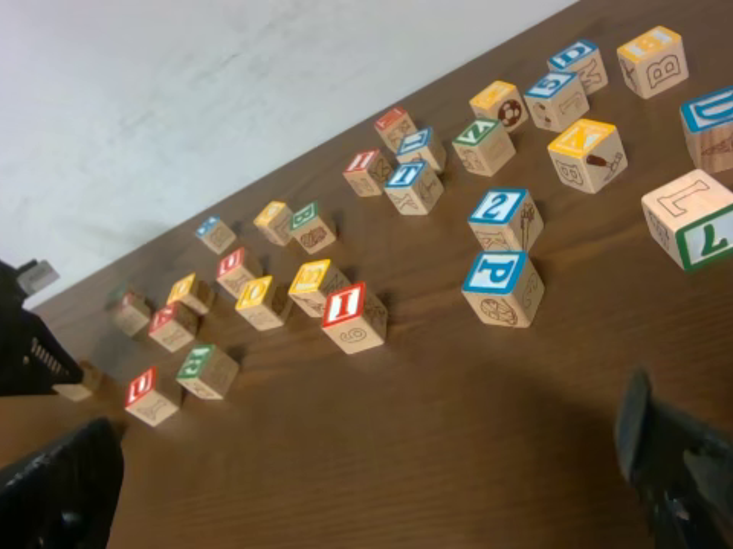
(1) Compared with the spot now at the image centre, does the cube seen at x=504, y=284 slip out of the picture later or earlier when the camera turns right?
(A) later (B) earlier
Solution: (A)
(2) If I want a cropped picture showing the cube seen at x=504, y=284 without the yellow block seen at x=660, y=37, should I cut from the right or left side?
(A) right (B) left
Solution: (A)
